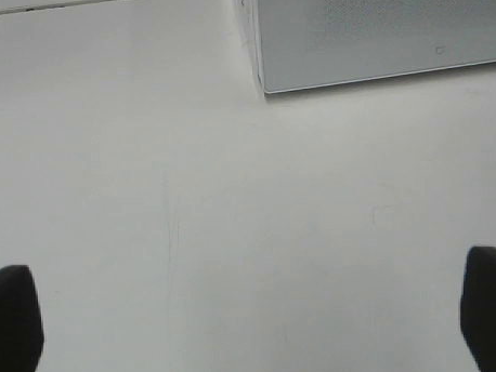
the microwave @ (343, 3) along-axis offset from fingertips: 37.9 centimetres
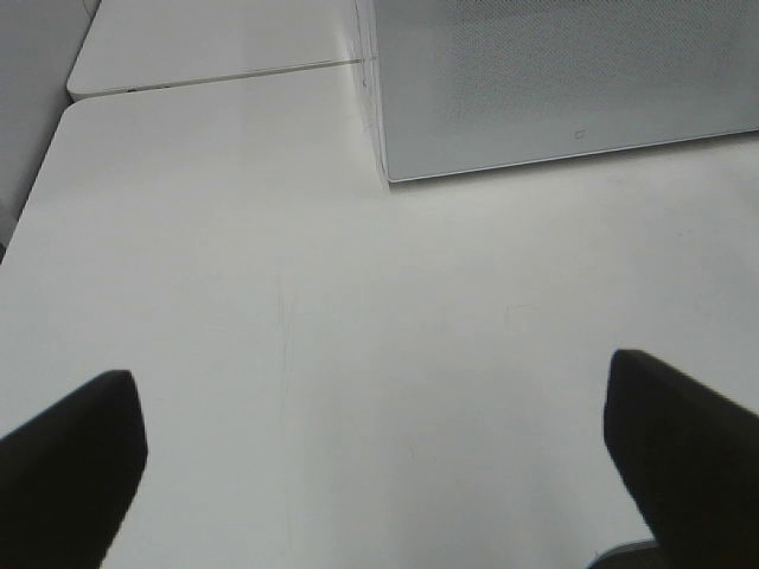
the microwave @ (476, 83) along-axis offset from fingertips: 38.0 centimetres
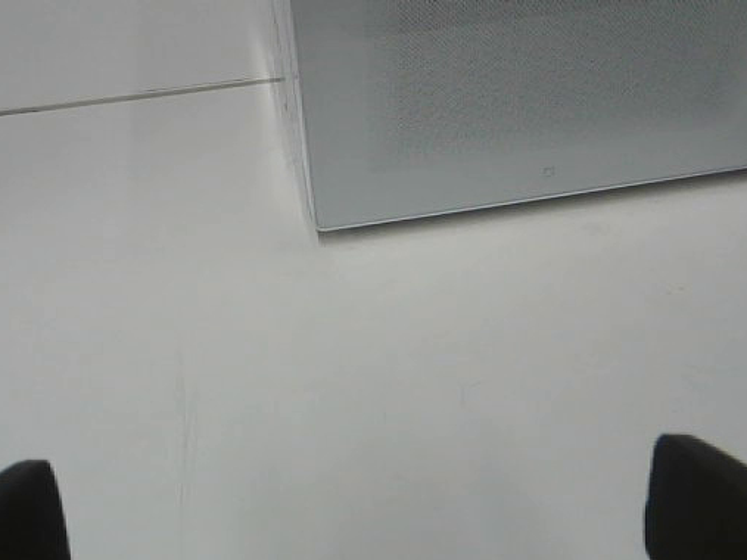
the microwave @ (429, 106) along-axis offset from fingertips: 37.6 centimetres
